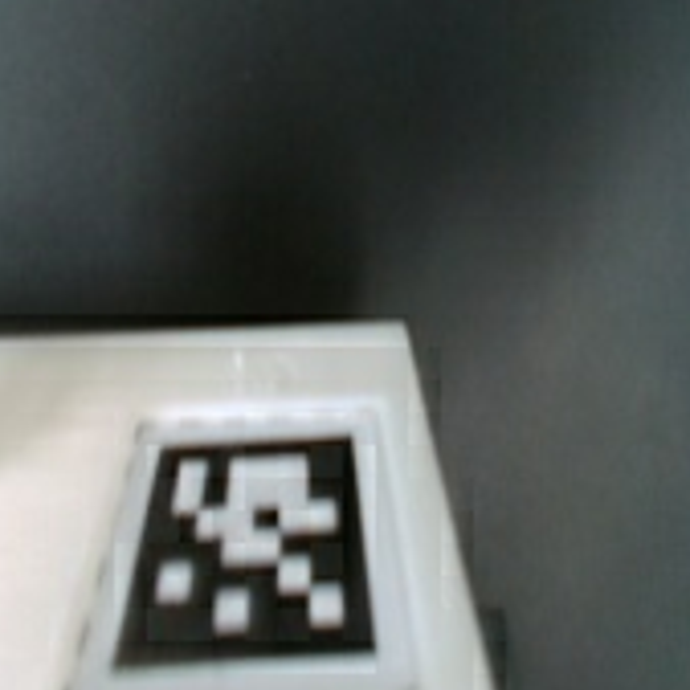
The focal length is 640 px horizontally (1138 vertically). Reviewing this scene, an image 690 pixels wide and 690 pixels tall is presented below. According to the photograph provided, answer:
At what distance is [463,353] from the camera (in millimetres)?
107

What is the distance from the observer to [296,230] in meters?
0.099

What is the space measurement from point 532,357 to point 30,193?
0.080m

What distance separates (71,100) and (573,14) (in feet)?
0.244

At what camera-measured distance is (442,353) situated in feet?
0.350

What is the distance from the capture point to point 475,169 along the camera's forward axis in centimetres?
10.1

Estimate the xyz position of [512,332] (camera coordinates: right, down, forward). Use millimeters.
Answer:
(28, -1, 108)

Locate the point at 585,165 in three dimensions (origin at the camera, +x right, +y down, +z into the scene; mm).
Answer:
(38, -16, 103)

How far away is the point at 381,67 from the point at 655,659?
0.272ft

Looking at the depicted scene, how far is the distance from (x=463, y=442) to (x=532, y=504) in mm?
15

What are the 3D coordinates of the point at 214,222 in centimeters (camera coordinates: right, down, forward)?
(-2.0, -1.1, 9.7)

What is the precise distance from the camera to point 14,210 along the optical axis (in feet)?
0.304

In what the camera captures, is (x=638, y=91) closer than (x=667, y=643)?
Yes

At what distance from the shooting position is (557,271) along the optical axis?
0.349ft

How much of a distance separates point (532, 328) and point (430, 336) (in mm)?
17

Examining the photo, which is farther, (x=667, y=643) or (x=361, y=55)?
(x=667, y=643)

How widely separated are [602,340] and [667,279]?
0.039 ft

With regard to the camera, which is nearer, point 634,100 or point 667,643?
point 634,100

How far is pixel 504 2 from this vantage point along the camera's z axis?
96 mm

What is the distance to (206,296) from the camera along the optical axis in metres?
0.099

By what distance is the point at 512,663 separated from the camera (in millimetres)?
121
